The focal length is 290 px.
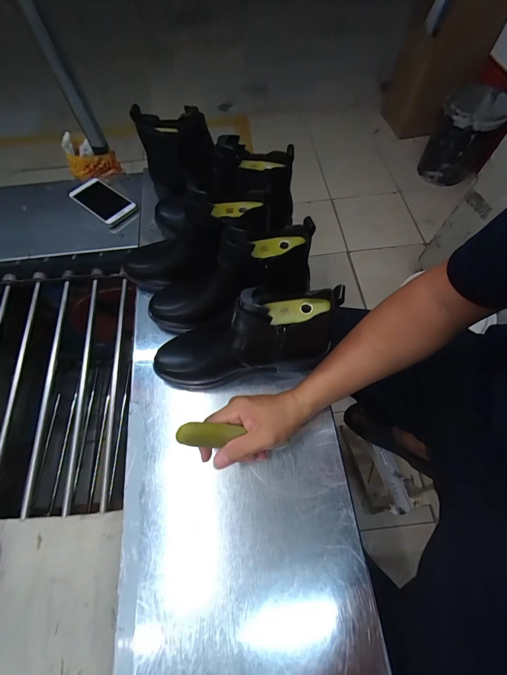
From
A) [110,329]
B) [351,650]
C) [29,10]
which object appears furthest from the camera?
[110,329]

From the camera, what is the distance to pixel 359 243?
67.94 inches

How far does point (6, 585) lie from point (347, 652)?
0.438m

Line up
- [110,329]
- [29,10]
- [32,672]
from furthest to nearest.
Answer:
[110,329] > [29,10] > [32,672]

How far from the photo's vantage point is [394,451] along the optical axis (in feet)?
2.483

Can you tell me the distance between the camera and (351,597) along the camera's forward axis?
1.097 feet

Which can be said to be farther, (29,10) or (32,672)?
(29,10)

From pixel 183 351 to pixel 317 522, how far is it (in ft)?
0.957

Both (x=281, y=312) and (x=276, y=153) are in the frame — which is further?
(x=276, y=153)

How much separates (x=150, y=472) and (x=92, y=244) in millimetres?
446

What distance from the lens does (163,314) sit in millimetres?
465

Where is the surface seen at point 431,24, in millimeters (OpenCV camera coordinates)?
(942, -1651, 1529)

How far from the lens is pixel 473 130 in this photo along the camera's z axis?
1.443 meters

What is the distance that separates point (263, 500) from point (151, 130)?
1.924ft

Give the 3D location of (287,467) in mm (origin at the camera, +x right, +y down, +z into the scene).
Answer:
(46, 178, 398)

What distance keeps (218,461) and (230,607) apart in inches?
6.66

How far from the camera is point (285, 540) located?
36.4 cm

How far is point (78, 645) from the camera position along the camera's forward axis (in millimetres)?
359

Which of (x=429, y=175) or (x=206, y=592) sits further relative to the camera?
(x=429, y=175)

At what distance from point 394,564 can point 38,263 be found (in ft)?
4.213

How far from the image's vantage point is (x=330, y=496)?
37.9 centimetres

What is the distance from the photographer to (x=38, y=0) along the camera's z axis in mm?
837

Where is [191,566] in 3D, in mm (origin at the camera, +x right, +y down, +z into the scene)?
(-76, 281, 355)
